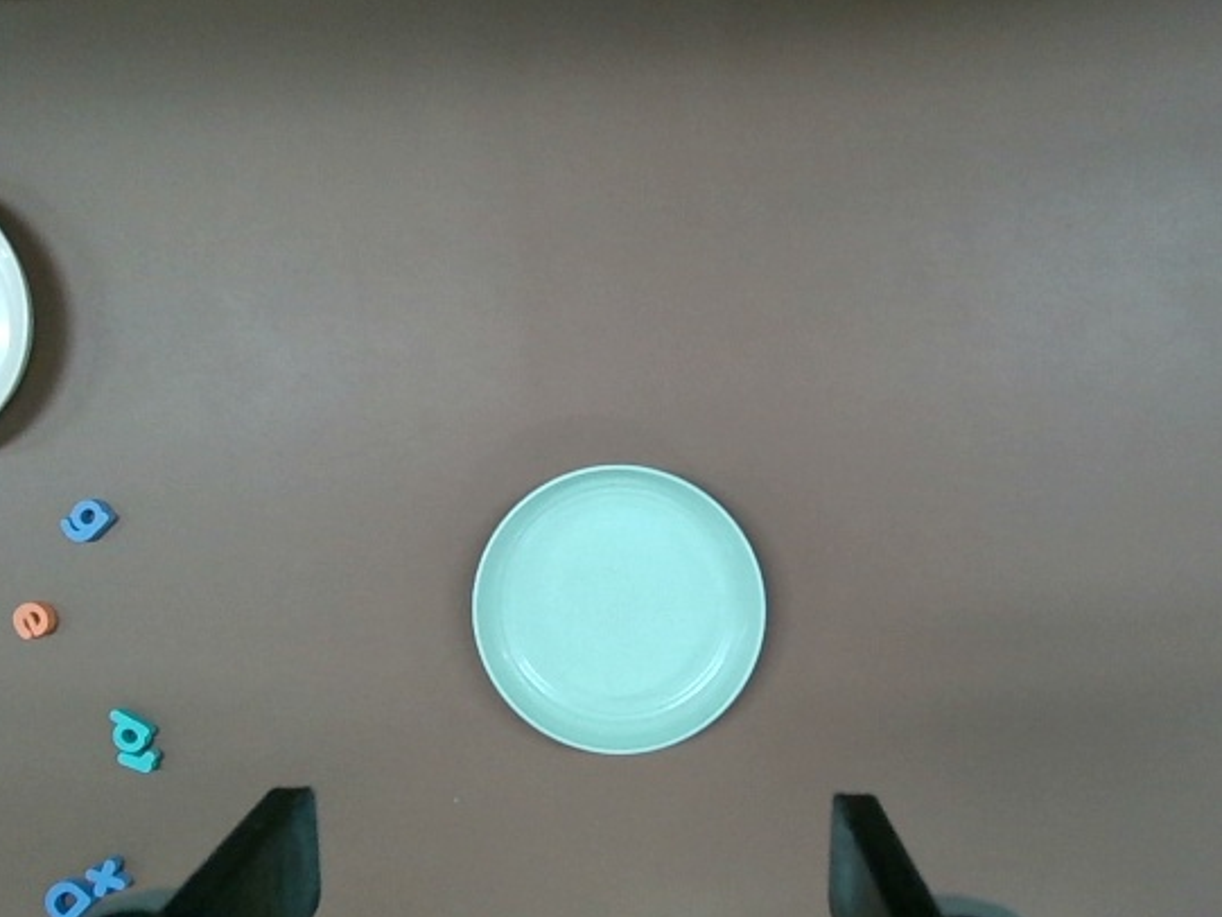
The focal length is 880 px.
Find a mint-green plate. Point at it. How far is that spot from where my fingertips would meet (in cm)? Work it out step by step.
Where the fingertips would meet: pixel (582, 814), depth ≈ 16.4 cm
Mint-green plate: pixel (617, 583), depth ≈ 61.1 cm
Forward = object depth - fingertip depth = 61.1 - 16.4 = 44.7 cm
Right of the fingertips ≈ -0.5 cm
Down from the fingertips ≈ 0.1 cm
Total distance = √(forward² + right² + down²) = √(44.7² + (-0.5)² + 0.1²) = 44.7 cm
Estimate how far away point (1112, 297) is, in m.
0.592
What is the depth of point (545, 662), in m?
0.615
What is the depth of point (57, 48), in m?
0.600
